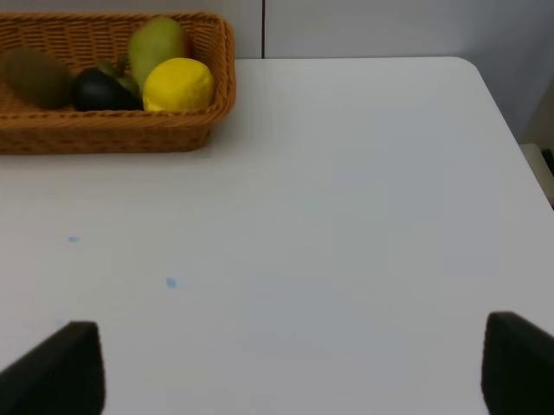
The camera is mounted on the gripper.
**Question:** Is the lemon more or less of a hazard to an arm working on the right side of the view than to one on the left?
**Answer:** less

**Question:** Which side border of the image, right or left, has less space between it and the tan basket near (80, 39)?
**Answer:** left

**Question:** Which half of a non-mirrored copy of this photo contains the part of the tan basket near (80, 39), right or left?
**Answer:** left

